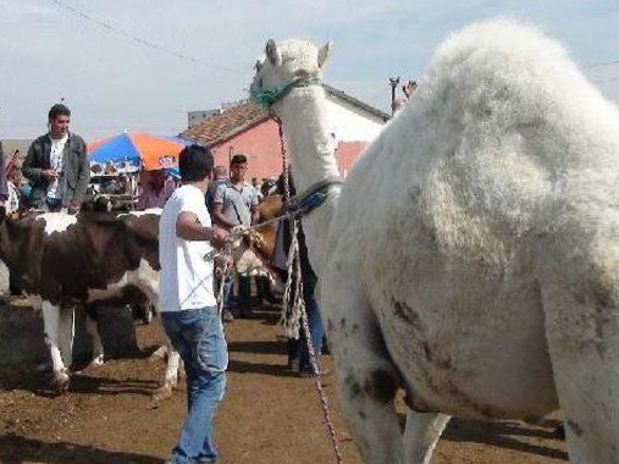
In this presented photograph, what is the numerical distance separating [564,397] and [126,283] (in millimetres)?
6919

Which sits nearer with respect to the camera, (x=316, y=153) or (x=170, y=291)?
(x=316, y=153)

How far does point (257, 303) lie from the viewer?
14.2m

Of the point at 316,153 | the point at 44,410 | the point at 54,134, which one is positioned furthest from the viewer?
the point at 54,134

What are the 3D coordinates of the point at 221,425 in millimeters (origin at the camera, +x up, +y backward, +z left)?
(-1783, -7048, 811)

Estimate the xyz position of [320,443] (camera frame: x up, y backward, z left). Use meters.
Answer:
(-1.81, -6.55, -0.09)

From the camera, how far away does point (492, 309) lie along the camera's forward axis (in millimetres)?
2379

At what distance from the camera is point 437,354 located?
2.61 m

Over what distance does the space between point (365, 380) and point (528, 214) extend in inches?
41.9

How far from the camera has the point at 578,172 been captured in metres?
2.29

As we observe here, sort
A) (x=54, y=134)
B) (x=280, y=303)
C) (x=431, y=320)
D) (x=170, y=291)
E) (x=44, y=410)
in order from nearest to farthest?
(x=431, y=320) < (x=170, y=291) < (x=44, y=410) < (x=54, y=134) < (x=280, y=303)

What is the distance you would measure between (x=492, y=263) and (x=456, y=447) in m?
4.40

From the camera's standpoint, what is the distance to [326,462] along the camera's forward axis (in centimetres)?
612

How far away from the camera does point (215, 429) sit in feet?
22.7

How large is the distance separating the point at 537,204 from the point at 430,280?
1.48ft

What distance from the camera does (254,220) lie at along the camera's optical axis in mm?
10903

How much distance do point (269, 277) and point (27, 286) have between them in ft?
16.4

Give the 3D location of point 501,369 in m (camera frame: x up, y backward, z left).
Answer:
(-0.44, -2.45, -0.61)

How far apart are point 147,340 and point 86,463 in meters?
4.27

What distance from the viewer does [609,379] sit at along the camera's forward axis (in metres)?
2.09

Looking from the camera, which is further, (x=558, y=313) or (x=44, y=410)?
(x=44, y=410)

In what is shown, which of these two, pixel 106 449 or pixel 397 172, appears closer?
pixel 397 172

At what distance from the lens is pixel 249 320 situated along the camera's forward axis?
491 inches
